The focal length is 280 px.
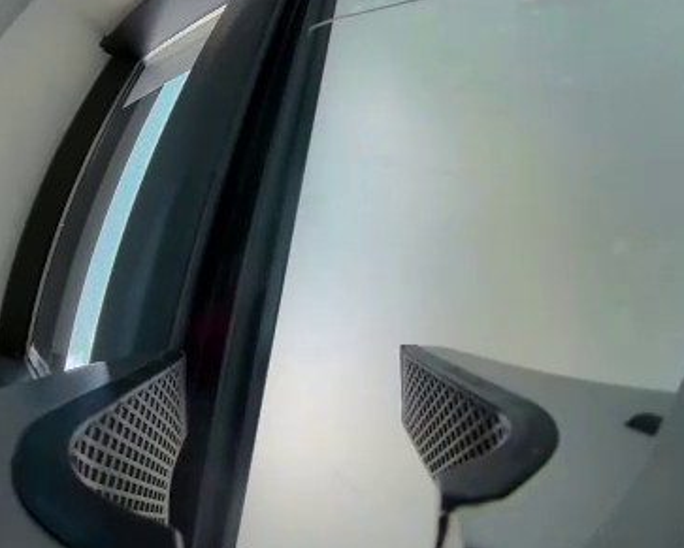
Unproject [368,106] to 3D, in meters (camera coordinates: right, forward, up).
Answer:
(0.026, 0.216, 0.141)

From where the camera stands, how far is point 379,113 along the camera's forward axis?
210mm

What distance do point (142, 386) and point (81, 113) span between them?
2.810 feet

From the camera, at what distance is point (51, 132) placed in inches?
16.99

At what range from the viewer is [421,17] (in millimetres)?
216

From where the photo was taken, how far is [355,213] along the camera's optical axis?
0.654ft

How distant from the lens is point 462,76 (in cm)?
19.0

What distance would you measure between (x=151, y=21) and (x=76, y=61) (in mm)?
255

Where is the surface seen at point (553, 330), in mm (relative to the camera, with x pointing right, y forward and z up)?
(114, 142, -34)

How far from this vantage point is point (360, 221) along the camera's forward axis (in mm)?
197

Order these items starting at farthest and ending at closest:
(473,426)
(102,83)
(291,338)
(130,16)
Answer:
1. (102,83)
2. (130,16)
3. (291,338)
4. (473,426)

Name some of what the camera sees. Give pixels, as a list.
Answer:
- bar (262, 176)

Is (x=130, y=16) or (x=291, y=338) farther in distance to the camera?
(x=130, y=16)

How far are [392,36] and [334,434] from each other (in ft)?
1.119

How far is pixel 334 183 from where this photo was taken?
21.1 centimetres

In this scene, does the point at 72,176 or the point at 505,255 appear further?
the point at 72,176

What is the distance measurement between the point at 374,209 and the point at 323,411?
0.449 ft

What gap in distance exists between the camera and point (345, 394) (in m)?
0.174
